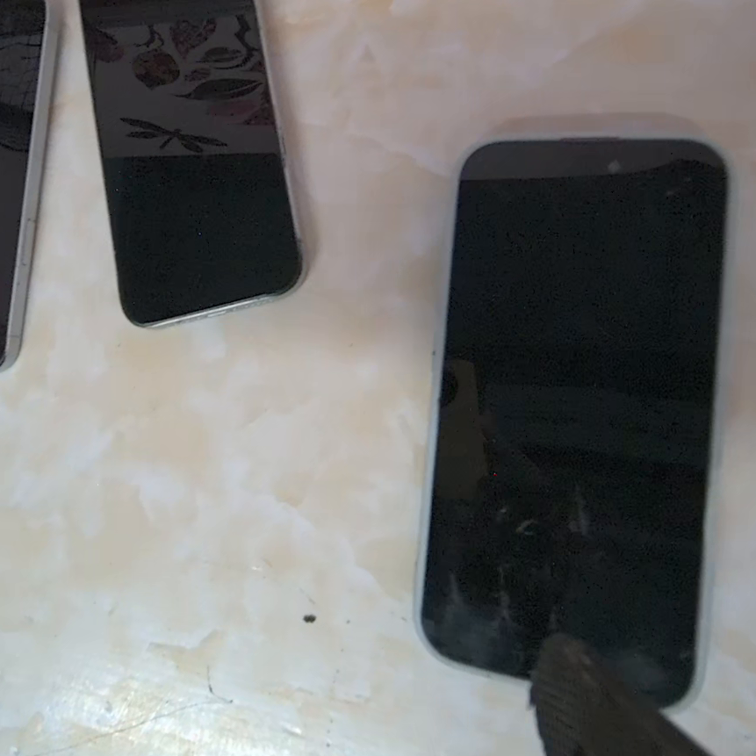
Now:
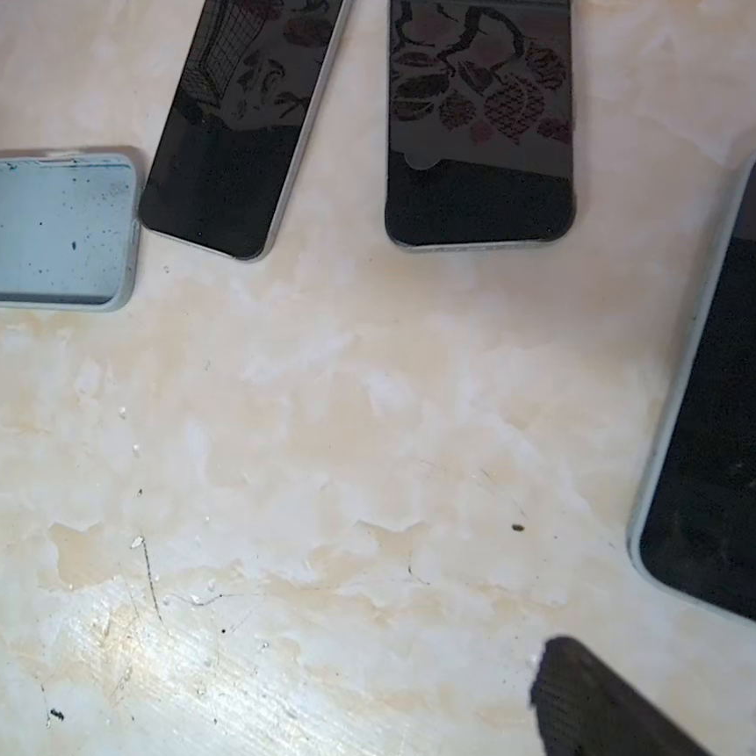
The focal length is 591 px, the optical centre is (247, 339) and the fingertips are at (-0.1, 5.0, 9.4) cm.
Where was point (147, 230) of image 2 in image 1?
out of view
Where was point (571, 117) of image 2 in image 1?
[280, 152]
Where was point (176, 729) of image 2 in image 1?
out of view
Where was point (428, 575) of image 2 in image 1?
[229, 691]
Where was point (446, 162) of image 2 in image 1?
[170, 223]
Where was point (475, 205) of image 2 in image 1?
[205, 267]
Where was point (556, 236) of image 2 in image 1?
[290, 285]
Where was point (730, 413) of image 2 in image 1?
[486, 450]
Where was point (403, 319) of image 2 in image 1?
[160, 404]
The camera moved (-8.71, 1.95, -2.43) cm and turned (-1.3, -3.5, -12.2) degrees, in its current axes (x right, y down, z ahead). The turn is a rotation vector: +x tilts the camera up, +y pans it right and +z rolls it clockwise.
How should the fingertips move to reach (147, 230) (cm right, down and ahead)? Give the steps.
Match in image 1: out of view, so can't triangulate
Estimated depth ≈ 29.1 cm
Right of the camera ≈ -4.9 cm
Down from the camera ≈ -5.0 cm
Offset = (right, down, depth) − fingertips = (-4.9, -5.0, 29.1) − (-0.1, 5.0, 9.4) = (-4.8, -10.0, 19.7) cm
Between the fingers? no
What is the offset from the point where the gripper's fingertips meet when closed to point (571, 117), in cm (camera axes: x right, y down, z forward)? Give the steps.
Match in image 1: (280, 152)
Lens distortion: small
With the camera's turn undone = (280, 152) rotated by (1.3, 3.5, 12.2) degrees = (357, 151)
Disparity in x = 357 − 571 = -214 px
Pixels from centre = 357 − 247 = 110 px
Depth = (focal length × move right − pixels from centre × move ahead) / disparity = (591 × (-8.71) − 110 × (-2.43)) / (-214) = (-5147.61 − (-267.3)) / (-214) = -4880.31 / (-214) = 22.8 cm
Right of the camera ≈ 12.5 cm
Down from the camera ≈ -8.0 cm
Offset = (right, down, depth) − fingertips = (12.5, -8.0, 22.8) − (-0.1, 5.0, 9.4) = (12.6, -13.0, 13.4) cm
Between the fingers? no
